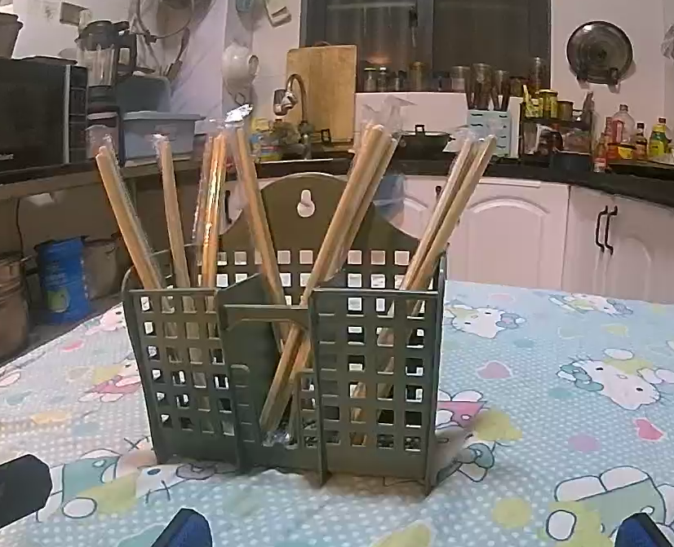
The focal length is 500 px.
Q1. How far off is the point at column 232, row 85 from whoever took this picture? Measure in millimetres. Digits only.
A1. 2049

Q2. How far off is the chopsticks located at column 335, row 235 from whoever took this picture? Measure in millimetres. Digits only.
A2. 251

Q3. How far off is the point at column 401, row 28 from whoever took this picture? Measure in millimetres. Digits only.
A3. 2215

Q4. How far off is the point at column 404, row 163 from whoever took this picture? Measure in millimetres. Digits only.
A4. 1653

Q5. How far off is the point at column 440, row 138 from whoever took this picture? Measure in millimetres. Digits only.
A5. 1719

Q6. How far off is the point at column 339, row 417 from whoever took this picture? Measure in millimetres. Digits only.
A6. 255

